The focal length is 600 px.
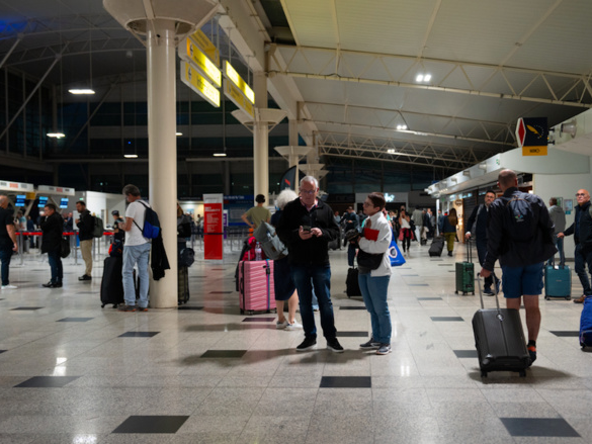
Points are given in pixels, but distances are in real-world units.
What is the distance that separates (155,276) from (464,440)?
556 cm

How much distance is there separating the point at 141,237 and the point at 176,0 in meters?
3.03

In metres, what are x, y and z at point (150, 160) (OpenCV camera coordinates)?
(-1.96, -0.83, 8.09)

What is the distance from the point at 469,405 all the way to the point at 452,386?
16.3 inches

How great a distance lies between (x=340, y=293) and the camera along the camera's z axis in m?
9.44

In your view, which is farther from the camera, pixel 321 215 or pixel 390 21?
pixel 390 21

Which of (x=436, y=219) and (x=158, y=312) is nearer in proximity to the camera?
(x=158, y=312)

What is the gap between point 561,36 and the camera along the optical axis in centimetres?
1216

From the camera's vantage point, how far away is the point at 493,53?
1381 cm

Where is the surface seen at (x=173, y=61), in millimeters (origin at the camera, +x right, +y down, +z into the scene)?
(-1661, -2184, 8131)

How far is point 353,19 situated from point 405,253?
9.77 metres

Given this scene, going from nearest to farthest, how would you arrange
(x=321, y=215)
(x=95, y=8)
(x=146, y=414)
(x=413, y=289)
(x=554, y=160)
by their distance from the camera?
(x=146, y=414), (x=321, y=215), (x=413, y=289), (x=554, y=160), (x=95, y=8)

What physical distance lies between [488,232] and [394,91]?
609 inches

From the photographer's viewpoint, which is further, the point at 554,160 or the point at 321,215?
the point at 554,160

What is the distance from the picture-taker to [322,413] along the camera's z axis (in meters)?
3.40

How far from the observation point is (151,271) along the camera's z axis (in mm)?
7951

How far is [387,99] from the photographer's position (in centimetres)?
2076

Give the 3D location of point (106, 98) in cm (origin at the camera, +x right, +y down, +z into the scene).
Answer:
(-1230, -803, 3910)

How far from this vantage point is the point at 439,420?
3238mm

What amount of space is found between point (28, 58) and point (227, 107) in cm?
1238

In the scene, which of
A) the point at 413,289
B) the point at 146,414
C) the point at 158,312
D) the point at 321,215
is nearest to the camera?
the point at 146,414

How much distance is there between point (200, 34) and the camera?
911cm

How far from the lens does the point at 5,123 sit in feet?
105
